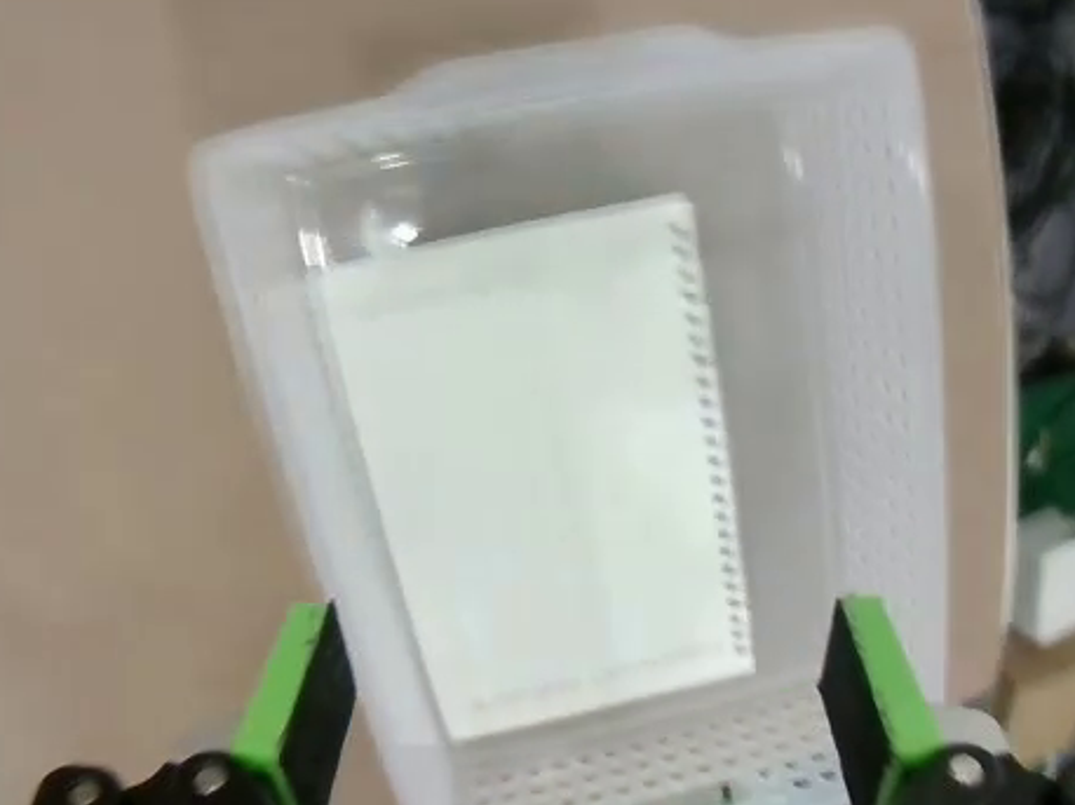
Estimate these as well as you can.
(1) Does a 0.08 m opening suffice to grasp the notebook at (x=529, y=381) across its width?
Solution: No
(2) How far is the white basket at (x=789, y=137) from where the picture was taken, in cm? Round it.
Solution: 31 cm
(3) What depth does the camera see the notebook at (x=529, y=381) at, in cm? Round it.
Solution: 32 cm
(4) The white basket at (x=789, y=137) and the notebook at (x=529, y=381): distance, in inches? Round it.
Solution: 5 in
